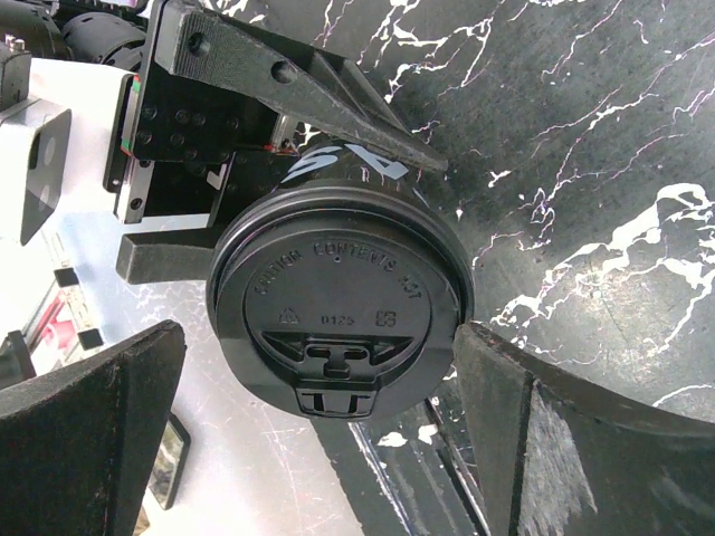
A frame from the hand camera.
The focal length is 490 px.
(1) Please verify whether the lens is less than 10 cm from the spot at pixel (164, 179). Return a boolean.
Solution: False
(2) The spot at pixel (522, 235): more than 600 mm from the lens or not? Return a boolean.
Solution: False
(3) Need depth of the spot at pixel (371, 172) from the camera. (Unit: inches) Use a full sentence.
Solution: Along the camera's viewing axis, the spot at pixel (371, 172) is 7 in out.
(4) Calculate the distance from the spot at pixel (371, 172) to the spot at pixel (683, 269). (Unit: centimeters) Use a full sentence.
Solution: The 3D distance between the spot at pixel (371, 172) and the spot at pixel (683, 269) comes to 19 cm.
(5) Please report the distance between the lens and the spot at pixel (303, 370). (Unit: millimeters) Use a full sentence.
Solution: From where the picture was taken, the spot at pixel (303, 370) is about 169 mm away.
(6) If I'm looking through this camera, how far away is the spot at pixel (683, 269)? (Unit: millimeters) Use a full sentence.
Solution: Relative to the camera, the spot at pixel (683, 269) sits at a depth of 257 mm.
